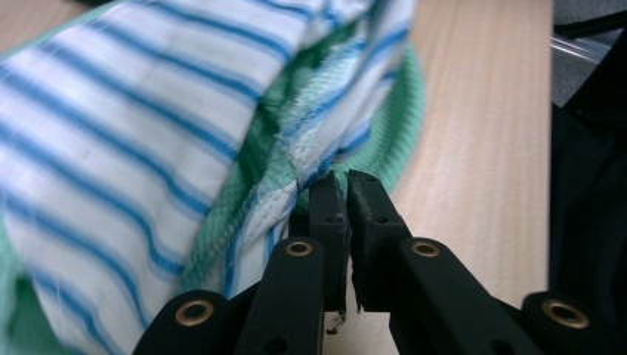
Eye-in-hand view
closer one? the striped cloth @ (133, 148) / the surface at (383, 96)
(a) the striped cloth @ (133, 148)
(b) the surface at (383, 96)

a

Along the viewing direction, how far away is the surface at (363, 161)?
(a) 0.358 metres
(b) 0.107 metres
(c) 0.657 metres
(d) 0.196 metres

b

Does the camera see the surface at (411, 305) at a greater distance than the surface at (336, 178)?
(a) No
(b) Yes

a

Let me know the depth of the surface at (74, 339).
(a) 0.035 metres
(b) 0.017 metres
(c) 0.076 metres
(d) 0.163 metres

c

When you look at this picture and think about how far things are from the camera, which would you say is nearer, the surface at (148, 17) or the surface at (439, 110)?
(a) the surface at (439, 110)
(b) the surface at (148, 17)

b

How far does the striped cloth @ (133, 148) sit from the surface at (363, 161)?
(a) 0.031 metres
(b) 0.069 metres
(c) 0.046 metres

b

